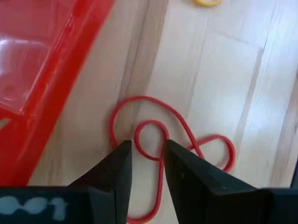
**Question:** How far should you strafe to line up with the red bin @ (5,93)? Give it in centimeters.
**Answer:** 7.4 to the left

